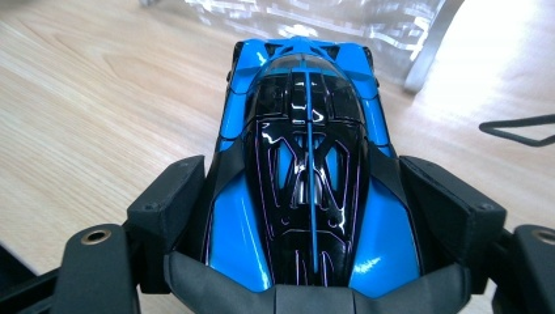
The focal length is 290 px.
Question: how far away is the point at <118, 38> from the camera in this shot
Roughly is fine. Answer in a sentence.
Answer: The camera is 234 millimeters from the point at <118, 38>.

Question: What's the depth to the point at <110, 26>? Roughly is fine. Tell me briefly.
Answer: Depth: 243 millimeters.

Question: Which lies at the greater depth: the point at <128, 132> or the point at <266, 18>? Tell me briefly.
Answer: Looks like the point at <266, 18>.

Question: What depth does the camera see the point at <164, 69> at? Roughly is fine. Answer in a sentence.
Answer: The point at <164, 69> sits about 210 millimeters away.

Question: is the point at <437, 123> further away than 360 millimeters from cam
Answer: no

Question: please estimate depth for the point at <234, 254>
Roughly is fine. Tell me briefly.
Answer: Close to 71 millimeters.

Question: how far between the point at <128, 132> and the point at <164, 69>
Roughly is fine. Tell me briefly.
Answer: About 59 millimeters apart.

Question: Find the distance between the point at <110, 26> and the point at <118, 38>. Roughly is fine. Tell me briefly.
Answer: Close to 21 millimeters.

